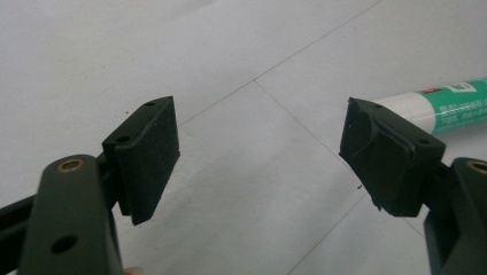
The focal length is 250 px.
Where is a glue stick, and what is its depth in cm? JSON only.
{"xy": [445, 108], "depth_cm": 12.4}
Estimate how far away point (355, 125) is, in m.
0.10
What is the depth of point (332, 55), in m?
0.17
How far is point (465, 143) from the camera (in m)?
0.14
